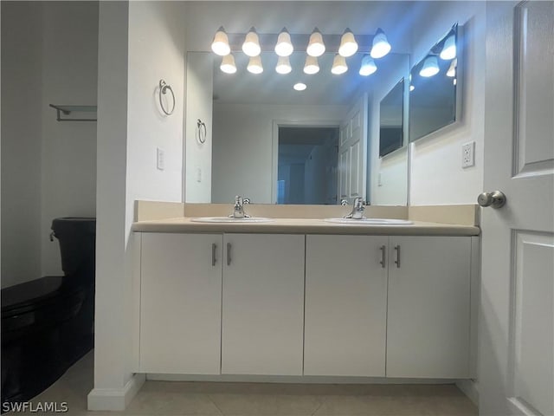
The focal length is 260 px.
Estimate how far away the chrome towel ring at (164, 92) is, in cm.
144.3
